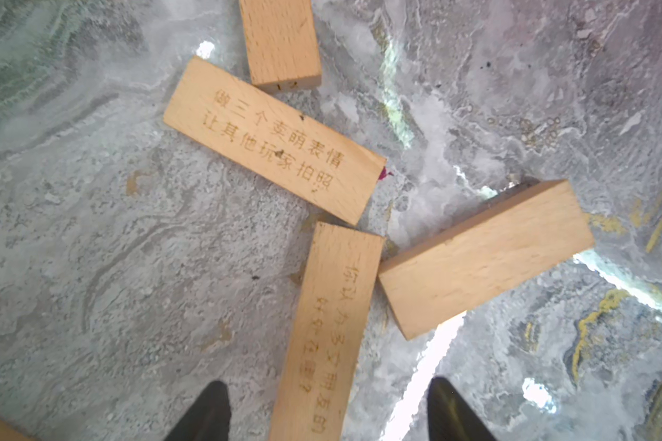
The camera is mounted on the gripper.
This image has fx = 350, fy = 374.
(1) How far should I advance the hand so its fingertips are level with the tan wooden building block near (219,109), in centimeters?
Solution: 5.7 cm.
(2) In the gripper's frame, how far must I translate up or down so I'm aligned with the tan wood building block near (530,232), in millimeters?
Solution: Up: 21 mm.
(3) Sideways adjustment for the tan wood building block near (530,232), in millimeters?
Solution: Right: 71 mm.
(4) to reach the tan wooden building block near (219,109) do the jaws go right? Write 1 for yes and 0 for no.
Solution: 0
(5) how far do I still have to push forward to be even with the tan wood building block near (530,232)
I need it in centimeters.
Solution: 4.4 cm.
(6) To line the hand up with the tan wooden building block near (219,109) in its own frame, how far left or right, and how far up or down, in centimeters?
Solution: Left: 3.7 cm, up: 5.8 cm.
